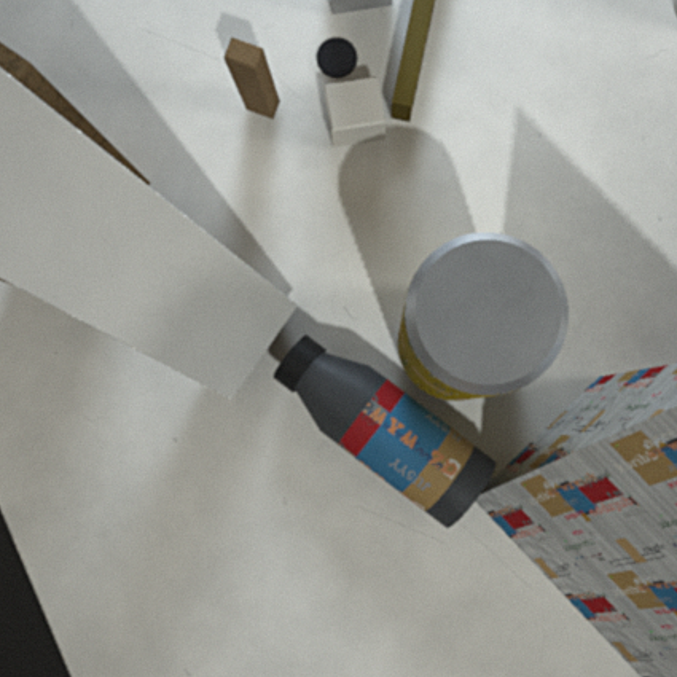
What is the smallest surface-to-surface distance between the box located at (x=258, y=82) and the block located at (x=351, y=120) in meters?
0.028
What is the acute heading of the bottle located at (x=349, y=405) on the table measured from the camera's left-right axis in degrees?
38
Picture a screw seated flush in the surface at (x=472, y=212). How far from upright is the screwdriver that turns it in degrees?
0
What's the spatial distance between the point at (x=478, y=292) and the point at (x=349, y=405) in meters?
0.104
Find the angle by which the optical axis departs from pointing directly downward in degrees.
8
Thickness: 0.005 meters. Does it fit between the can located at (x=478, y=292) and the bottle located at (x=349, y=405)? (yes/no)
Yes.
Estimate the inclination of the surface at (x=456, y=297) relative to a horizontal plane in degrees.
0
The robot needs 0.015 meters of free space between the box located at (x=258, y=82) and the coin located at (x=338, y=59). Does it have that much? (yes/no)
Yes.
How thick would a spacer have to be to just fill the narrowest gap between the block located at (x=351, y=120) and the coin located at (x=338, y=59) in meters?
0.014
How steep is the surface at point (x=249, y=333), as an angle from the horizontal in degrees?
55
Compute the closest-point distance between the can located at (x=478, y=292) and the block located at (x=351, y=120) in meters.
0.095
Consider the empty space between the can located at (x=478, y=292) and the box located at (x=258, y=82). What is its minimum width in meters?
0.138
